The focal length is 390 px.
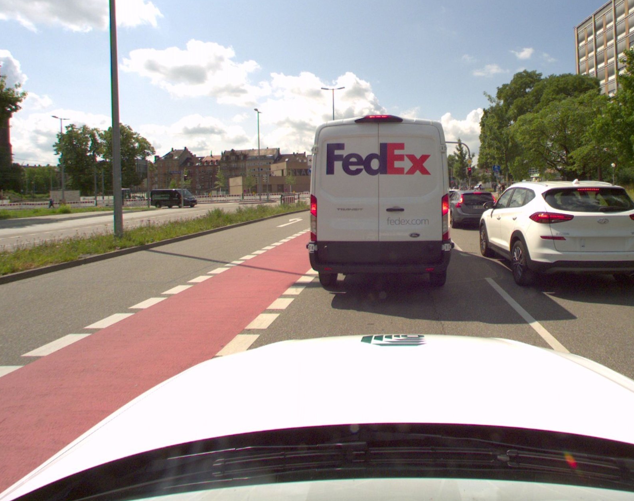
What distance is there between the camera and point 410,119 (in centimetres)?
506

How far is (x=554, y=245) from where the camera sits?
497 cm

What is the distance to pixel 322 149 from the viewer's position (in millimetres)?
5348

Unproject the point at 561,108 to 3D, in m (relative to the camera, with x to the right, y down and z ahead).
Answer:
(18.49, -10.38, 25.37)

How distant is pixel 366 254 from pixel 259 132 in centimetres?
5206

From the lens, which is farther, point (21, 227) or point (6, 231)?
point (21, 227)

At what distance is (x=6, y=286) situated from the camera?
745cm

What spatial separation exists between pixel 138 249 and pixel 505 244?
29.2ft

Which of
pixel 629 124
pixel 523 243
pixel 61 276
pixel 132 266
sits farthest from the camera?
pixel 629 124

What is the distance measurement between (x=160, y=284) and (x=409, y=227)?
14.0ft

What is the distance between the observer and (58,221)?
25766 mm

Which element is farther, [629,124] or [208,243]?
[629,124]

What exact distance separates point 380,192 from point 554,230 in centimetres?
267

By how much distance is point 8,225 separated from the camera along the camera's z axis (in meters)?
23.1

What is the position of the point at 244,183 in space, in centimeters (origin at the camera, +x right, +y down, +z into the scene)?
(-1227, -1194, 7108)

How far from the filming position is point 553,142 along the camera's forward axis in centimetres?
2624

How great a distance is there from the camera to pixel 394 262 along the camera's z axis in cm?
528

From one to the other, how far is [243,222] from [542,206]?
1413 cm

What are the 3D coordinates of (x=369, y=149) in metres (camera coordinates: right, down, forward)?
(0.73, -1.36, 5.16)

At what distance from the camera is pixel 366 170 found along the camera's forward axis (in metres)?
5.19

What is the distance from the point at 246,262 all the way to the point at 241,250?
1.95 metres

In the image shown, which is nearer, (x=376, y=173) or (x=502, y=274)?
(x=376, y=173)

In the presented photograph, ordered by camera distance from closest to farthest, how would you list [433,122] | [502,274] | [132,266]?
[433,122] < [502,274] < [132,266]
